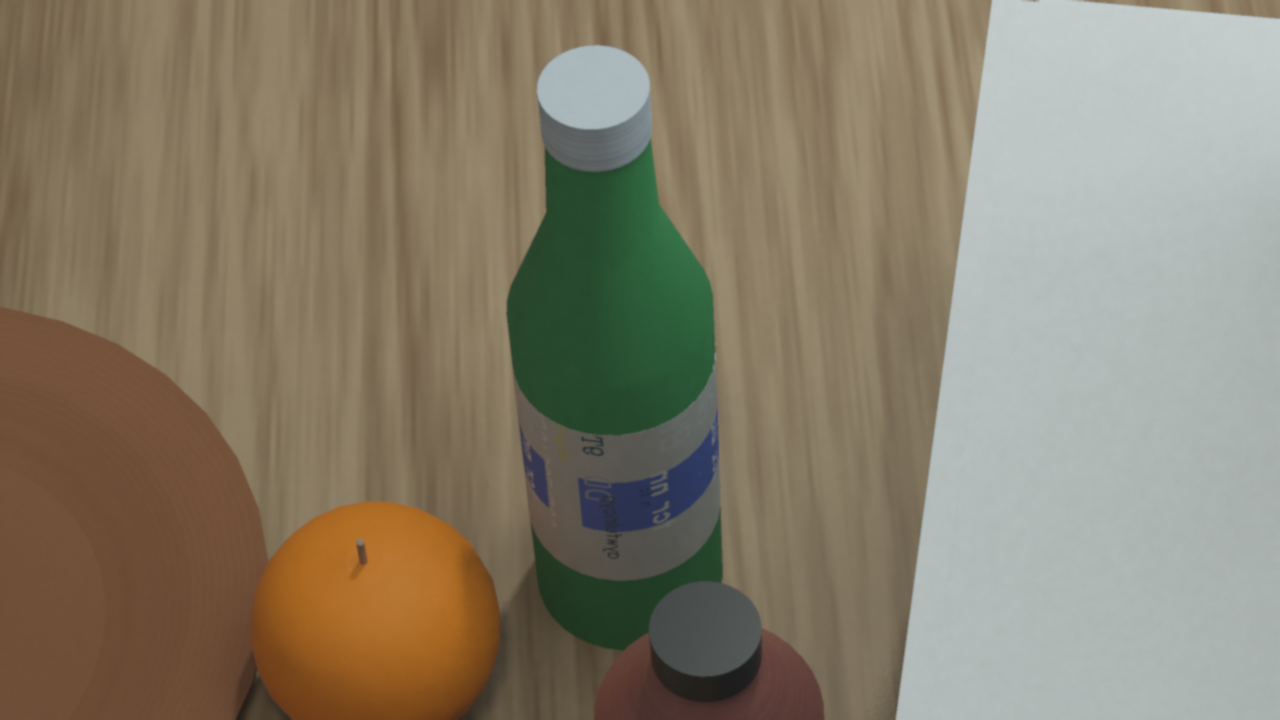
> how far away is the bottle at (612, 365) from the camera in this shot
Roughly 92.0 cm
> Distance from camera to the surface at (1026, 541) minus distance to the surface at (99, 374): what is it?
Roughly -30.8 cm
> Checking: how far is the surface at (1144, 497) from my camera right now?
Roughly 79.0 cm
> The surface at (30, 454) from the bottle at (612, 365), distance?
Roughly 25.5 cm
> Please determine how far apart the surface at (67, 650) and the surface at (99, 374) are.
Roughly 10.4 cm
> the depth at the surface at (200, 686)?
Roughly 101.6 cm
